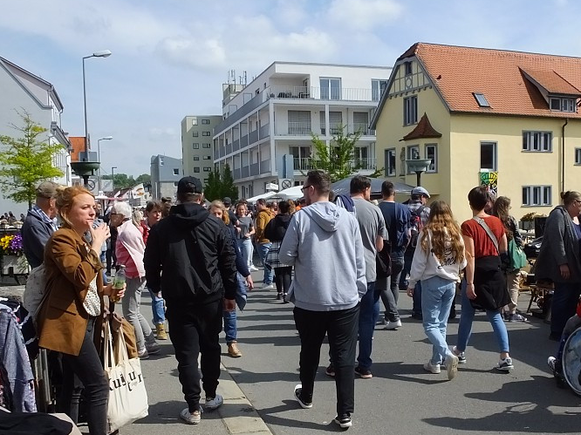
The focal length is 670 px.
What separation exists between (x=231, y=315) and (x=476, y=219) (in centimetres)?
296

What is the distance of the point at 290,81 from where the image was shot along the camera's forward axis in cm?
6073

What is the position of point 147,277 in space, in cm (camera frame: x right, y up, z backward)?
(-112, -48, -534)

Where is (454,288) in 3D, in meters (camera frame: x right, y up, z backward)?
(1.60, -0.70, -6.40)

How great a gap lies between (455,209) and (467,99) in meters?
6.45

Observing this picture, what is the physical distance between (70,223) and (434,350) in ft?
12.4

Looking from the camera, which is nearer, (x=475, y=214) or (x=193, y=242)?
(x=193, y=242)

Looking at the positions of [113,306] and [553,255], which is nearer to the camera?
[113,306]

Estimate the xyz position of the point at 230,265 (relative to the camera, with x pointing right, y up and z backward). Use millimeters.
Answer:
(-473, -385, -5359)

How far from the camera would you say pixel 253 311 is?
10.8m

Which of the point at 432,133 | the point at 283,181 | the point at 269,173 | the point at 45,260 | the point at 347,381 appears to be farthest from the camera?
the point at 269,173

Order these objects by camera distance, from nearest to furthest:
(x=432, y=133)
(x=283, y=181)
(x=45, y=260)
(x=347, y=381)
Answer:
(x=45, y=260), (x=347, y=381), (x=283, y=181), (x=432, y=133)

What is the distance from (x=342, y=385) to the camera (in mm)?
4908

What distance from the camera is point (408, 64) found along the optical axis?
40585 mm

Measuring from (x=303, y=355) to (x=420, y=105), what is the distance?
1414 inches

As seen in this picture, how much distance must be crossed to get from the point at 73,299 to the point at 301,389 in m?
2.29

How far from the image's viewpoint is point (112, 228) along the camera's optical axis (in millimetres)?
12528

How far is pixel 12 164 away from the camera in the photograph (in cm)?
3120

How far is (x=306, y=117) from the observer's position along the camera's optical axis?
2280 inches

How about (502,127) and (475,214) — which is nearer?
(475,214)

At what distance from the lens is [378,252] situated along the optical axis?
716 cm

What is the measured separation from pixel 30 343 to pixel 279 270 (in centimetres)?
751

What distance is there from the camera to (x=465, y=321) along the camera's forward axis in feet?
21.4
